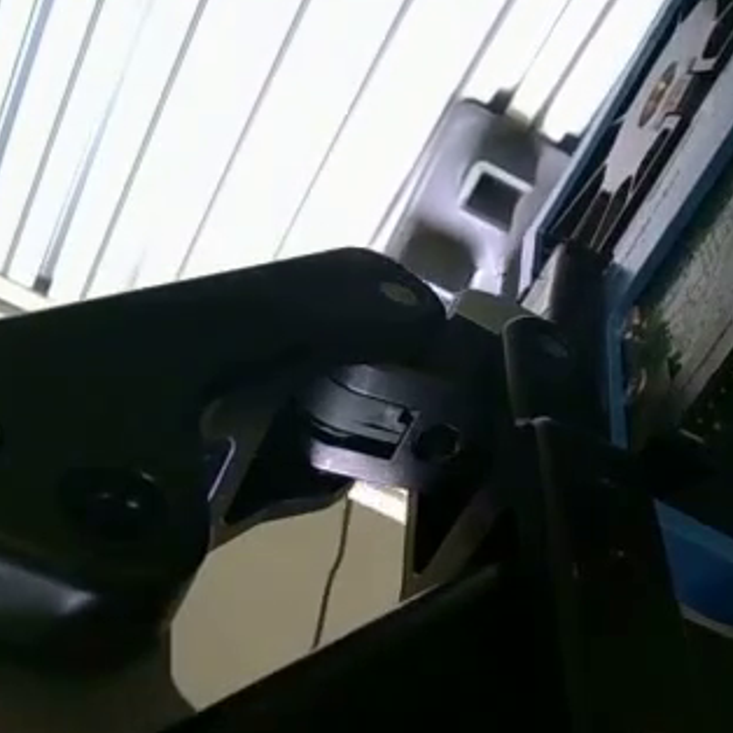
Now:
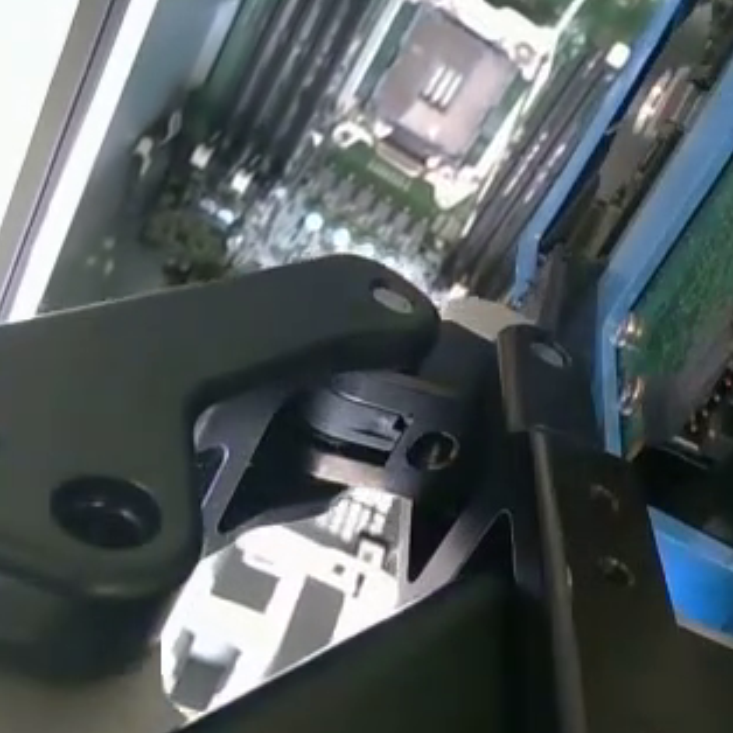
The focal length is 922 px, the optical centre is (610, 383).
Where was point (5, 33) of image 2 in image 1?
out of view
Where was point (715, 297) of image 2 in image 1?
moved
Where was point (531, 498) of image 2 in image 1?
on the gripper
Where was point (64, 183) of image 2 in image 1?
out of view
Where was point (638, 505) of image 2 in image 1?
on the gripper
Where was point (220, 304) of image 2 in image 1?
on the gripper
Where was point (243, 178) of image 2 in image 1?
out of view
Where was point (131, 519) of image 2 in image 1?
on the gripper
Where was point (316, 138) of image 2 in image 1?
out of view
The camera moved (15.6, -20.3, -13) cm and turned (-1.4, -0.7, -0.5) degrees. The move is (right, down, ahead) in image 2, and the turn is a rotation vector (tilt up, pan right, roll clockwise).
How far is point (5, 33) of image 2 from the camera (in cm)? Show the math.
In image 1: out of view, so can't triangulate
Estimated depth ≈ 43.8 cm
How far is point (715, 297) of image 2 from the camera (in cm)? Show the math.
In image 1: it moved, so can't triangulate
Estimated depth ≈ 11.1 cm
